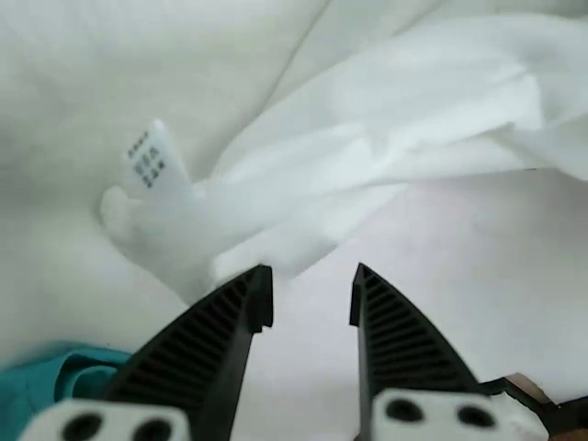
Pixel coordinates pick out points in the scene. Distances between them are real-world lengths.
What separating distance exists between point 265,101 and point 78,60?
2.01 inches

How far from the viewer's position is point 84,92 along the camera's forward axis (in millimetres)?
115

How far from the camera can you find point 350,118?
122mm

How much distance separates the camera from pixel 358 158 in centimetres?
12.6

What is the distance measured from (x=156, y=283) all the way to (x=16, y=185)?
0.189ft

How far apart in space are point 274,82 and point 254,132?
0.052ft

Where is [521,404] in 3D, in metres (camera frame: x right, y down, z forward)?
(0.135, 0.110, 0.246)

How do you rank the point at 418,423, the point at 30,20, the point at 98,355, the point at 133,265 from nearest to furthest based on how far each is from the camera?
the point at 418,423 → the point at 30,20 → the point at 133,265 → the point at 98,355

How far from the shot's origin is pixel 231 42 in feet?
0.371

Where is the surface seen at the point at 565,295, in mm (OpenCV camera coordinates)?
(129, 36, 198)

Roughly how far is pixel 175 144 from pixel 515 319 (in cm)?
17.9

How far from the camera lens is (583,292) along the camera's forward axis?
19.9 centimetres

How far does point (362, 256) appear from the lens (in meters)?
0.166

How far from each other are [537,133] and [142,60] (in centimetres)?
11.6

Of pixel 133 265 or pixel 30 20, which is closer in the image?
pixel 30 20

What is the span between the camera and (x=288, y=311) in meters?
0.179

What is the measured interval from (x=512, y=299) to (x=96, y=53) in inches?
7.64

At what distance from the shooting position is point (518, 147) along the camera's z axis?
0.436ft

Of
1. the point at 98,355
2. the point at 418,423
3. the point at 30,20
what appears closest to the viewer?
the point at 418,423

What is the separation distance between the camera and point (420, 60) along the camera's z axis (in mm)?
119

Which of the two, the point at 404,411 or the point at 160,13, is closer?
the point at 404,411

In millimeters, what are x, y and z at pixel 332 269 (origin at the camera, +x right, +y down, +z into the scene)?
(16, 20, 168)
